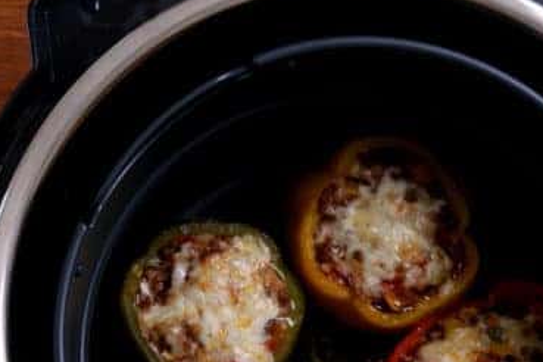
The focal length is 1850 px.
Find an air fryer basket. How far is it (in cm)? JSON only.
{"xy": [523, 230], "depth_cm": 68.3}
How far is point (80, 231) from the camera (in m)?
0.636
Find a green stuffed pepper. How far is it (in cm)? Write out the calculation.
Position in the image: (212, 305)
Endpoints: (125, 278), (299, 331)
Size in the image = √((299 − 125)² + (331 − 278)²) = 182 px
Real size ≈ 6.5 cm
Distance = focal length × real size ÷ size in the image = 1850 × 6.5 ÷ 182 = 66.1 cm
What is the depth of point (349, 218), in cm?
67.1
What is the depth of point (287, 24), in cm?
63.4
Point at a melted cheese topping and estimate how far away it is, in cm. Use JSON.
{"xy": [217, 309], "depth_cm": 66.4}
